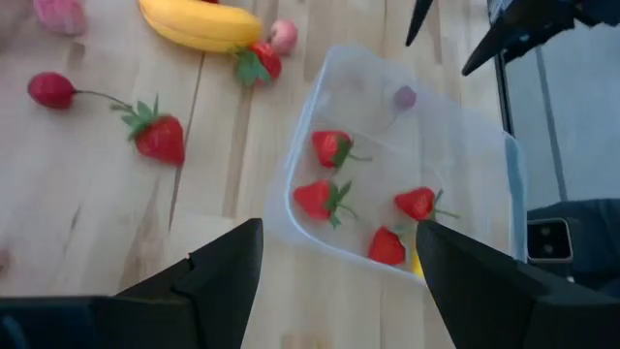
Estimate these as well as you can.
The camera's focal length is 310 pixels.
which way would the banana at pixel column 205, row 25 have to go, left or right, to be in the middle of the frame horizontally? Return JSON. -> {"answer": "right"}
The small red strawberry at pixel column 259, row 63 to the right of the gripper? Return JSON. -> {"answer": false}
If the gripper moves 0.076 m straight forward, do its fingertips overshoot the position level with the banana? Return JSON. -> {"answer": false}
